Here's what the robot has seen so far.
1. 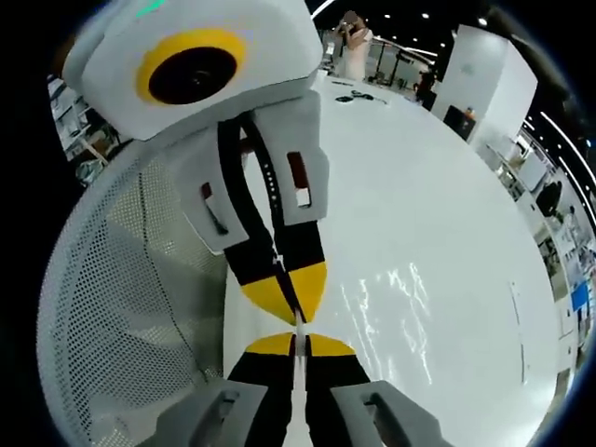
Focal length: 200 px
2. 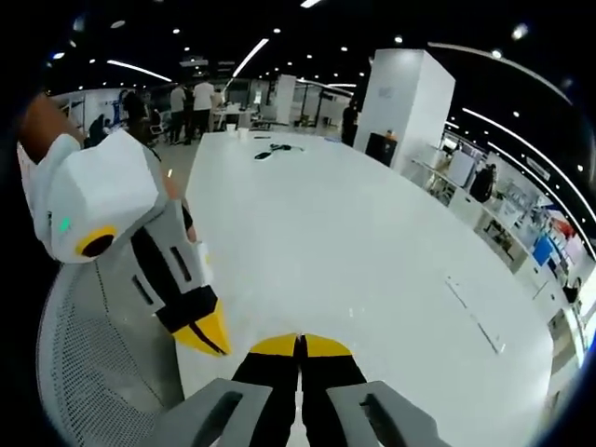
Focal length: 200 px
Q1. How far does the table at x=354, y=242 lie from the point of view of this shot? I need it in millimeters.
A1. Approximately 444 mm

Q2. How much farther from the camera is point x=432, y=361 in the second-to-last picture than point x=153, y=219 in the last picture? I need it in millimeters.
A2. 66 mm

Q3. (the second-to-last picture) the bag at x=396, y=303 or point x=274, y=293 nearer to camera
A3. Point x=274, y=293

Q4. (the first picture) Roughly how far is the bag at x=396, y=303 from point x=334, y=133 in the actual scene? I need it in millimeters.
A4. Approximately 409 mm

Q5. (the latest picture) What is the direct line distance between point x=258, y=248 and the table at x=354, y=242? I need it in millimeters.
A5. Approximately 219 mm

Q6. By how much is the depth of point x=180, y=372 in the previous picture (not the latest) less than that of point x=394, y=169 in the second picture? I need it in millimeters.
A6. 2164 mm

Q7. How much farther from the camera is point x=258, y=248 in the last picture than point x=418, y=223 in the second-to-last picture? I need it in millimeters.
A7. 83 mm

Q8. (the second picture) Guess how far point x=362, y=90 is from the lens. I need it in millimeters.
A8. Approximately 2596 mm

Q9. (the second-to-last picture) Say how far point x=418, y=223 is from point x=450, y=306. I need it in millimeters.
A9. Approximately 153 mm

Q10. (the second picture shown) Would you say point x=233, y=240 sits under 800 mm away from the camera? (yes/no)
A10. Yes

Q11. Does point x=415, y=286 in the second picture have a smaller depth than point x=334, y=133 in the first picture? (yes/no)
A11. Yes

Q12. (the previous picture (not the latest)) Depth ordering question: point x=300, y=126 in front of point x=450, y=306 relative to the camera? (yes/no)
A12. Yes

